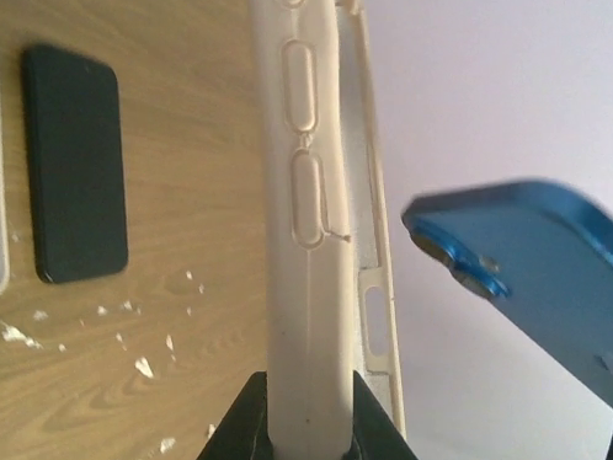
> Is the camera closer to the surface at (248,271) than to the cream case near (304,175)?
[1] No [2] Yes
[1]
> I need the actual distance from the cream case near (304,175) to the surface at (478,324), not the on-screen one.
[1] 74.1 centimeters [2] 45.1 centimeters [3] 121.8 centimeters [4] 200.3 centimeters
[1]
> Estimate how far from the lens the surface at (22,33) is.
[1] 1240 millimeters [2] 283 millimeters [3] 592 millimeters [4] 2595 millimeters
[2]
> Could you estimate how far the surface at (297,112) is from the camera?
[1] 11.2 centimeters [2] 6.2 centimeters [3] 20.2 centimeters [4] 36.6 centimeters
[2]
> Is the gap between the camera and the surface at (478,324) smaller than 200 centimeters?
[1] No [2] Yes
[2]
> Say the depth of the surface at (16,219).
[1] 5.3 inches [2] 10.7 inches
[2]
